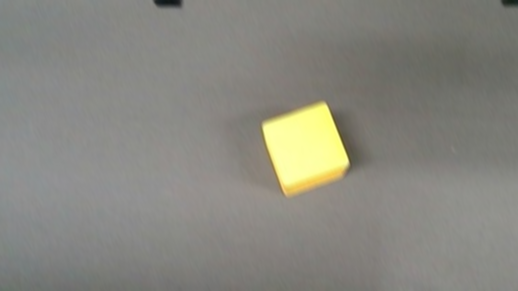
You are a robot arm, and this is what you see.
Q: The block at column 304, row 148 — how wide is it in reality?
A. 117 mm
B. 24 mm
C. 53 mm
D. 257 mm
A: C
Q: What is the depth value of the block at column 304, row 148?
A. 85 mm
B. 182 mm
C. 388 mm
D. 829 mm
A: C
